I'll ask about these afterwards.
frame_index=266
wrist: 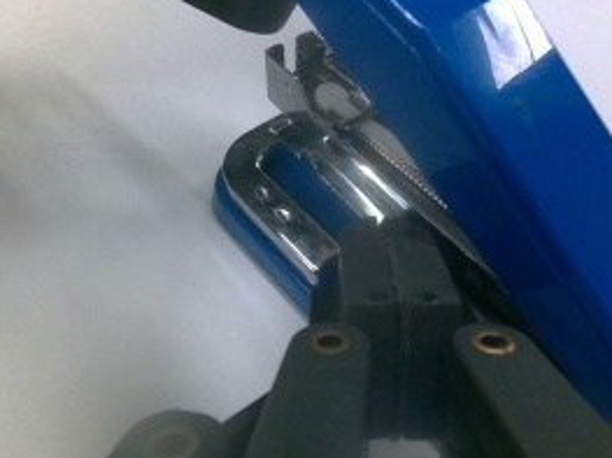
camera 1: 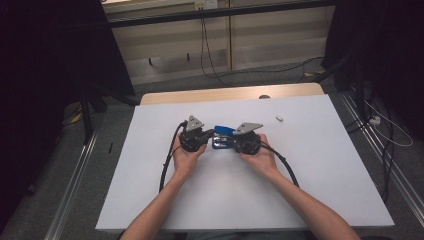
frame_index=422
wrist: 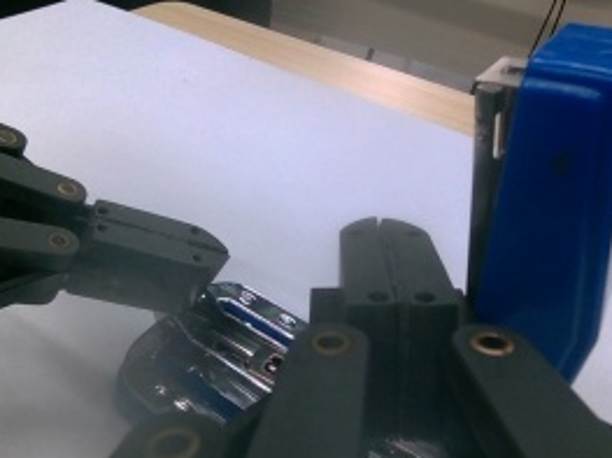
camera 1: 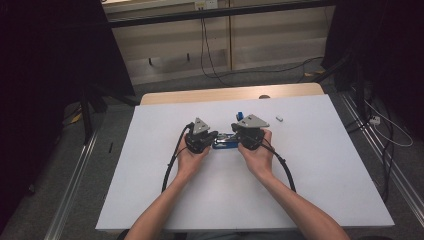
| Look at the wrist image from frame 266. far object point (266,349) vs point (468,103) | point (266,349) |
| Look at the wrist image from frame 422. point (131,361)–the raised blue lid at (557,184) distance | 5 in |
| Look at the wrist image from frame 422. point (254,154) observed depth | 11 in |
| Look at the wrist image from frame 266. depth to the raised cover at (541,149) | 3 in |
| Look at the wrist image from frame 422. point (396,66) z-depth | 57 in |
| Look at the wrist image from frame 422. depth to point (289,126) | 12 in |
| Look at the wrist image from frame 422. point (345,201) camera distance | 10 in |
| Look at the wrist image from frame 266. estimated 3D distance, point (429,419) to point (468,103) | 2 in |
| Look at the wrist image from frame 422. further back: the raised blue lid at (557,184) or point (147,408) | point (147,408) |
